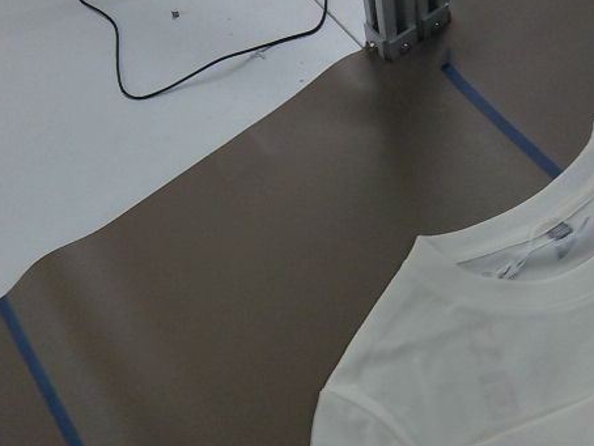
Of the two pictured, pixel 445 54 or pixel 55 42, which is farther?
pixel 55 42

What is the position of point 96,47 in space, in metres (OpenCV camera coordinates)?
(-0.233, -0.203, 0.741)

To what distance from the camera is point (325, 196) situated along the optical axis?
47.1cm

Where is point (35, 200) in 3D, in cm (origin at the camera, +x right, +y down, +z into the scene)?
(-27.3, -2.3, 66.2)

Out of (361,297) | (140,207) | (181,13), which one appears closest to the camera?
(361,297)

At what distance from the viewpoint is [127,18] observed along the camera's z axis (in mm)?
751

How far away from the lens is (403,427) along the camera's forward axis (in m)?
0.383

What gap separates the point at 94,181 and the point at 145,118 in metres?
0.088

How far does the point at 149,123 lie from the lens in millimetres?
676

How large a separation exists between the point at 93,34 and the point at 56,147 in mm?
155

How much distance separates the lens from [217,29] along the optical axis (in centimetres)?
71.5

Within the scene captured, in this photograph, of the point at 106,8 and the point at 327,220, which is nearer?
the point at 327,220

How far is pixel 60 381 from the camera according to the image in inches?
17.69

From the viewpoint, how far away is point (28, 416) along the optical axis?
17.45 inches

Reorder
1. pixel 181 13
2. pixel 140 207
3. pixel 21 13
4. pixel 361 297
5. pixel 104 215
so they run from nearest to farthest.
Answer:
pixel 361 297 → pixel 140 207 → pixel 104 215 → pixel 181 13 → pixel 21 13

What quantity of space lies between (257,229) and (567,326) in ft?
0.765

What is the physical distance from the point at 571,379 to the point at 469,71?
255 millimetres

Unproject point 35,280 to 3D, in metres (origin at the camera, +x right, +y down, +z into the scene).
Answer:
(-0.204, 0.046, 0.491)

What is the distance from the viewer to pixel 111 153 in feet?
2.192

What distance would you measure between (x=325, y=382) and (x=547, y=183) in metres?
0.216

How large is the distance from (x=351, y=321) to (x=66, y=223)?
35.6cm

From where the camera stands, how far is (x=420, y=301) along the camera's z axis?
0.417 m

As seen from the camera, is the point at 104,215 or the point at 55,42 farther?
the point at 55,42
